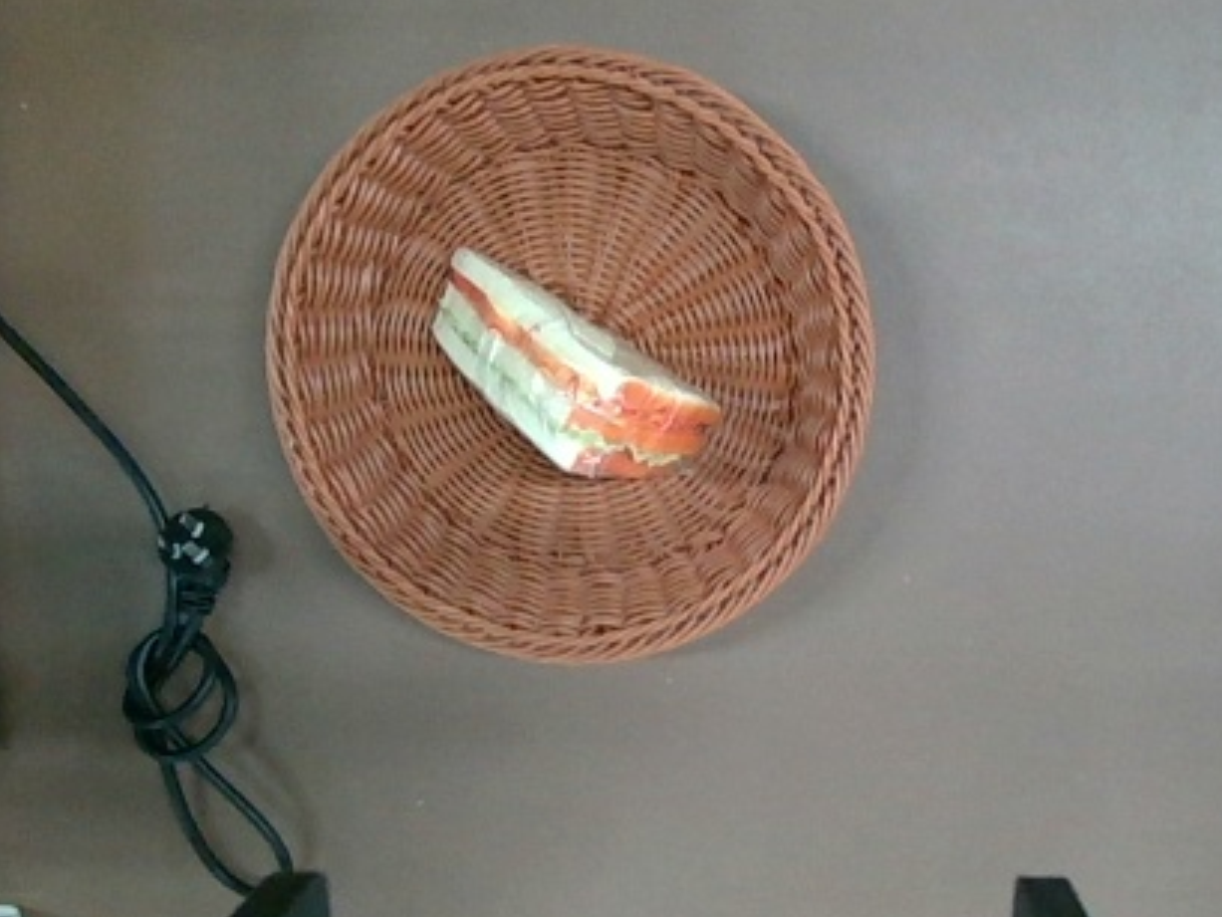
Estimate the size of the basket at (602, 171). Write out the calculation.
Actual size ≈ 29.2 cm
Edge pixels: (572, 49), (572, 661)
Apparent size = 661 - 49 = 612 px
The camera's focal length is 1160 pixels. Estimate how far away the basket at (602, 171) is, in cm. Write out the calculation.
Depth = focal length × actual size / apparent size = 1160 × 29.2 / 612 = 55.3 cm
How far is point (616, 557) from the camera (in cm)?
61.2
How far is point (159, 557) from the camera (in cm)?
60.0
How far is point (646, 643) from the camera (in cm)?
58.7
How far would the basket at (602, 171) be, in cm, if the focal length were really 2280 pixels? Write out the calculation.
Depth = focal length × actual size / apparent size = 2280 × 29.2 / 612 = 108.8 cm
